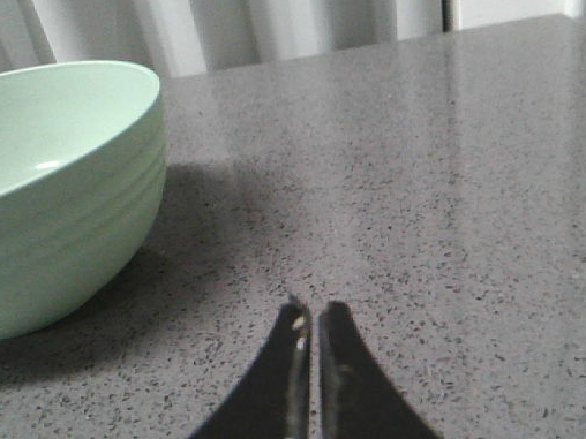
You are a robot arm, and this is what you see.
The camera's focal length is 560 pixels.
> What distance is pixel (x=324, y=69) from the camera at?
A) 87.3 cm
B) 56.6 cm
B
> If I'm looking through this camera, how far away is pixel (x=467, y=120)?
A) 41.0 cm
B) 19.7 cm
A
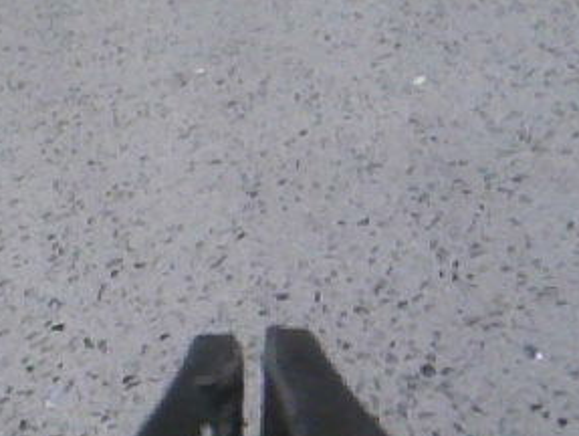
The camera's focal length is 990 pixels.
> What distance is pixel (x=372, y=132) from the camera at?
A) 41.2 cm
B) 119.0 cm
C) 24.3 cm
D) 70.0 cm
C
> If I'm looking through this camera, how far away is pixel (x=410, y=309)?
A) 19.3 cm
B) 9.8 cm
A
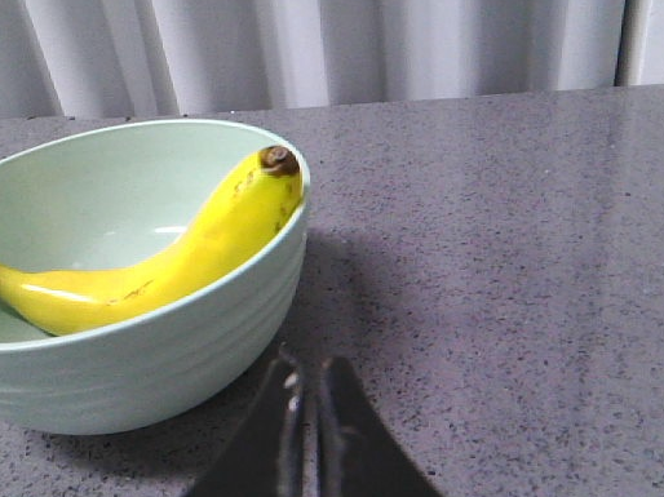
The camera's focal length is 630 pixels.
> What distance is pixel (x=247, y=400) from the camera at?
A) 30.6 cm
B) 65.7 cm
A
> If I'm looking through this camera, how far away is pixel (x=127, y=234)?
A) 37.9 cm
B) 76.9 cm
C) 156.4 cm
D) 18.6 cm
A
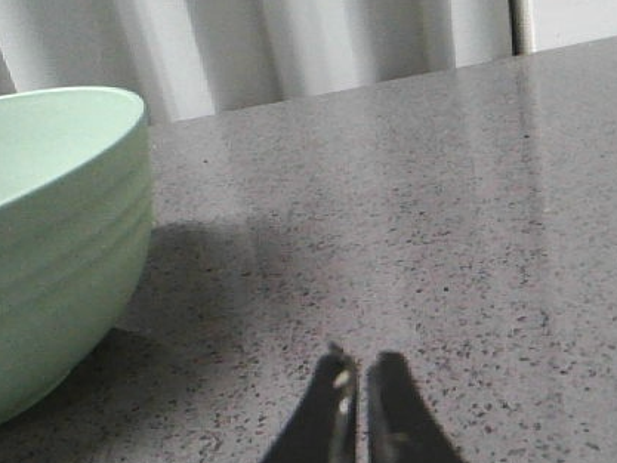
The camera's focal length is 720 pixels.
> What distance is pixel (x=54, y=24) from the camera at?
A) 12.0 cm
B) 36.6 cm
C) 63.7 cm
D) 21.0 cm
C
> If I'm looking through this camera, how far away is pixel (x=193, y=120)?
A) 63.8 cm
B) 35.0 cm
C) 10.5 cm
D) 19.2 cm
A
